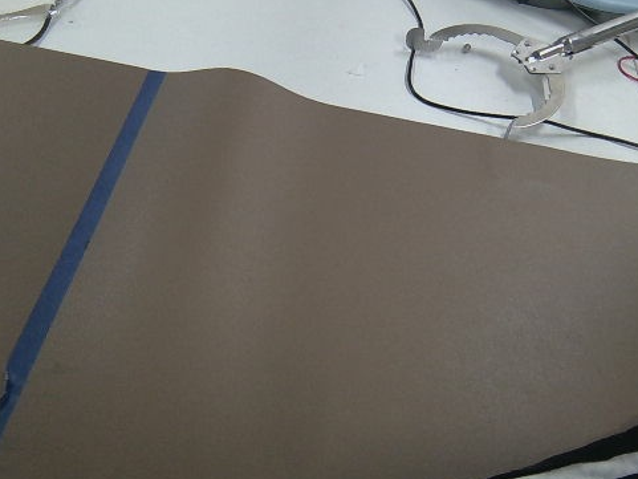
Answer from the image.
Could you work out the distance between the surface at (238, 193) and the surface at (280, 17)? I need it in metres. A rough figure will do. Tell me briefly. roughly 0.35 m
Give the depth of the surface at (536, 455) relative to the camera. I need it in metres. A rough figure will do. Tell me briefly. The depth is 0.25 m.
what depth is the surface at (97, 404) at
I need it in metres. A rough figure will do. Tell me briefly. 0.24 m, roughly.
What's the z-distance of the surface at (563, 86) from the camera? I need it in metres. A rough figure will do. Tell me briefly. That's 0.56 m.
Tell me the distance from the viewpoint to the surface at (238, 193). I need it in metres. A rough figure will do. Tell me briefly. About 0.32 m.
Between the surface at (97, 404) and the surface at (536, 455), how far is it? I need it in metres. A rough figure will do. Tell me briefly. Approximately 0.18 m.
